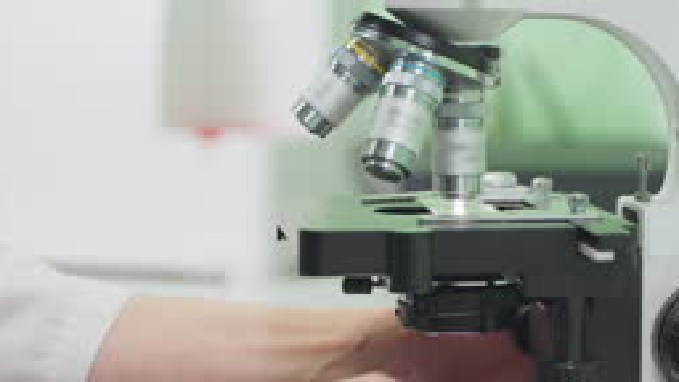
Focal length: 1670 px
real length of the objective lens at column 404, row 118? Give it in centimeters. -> approx. 4.2 centimetres
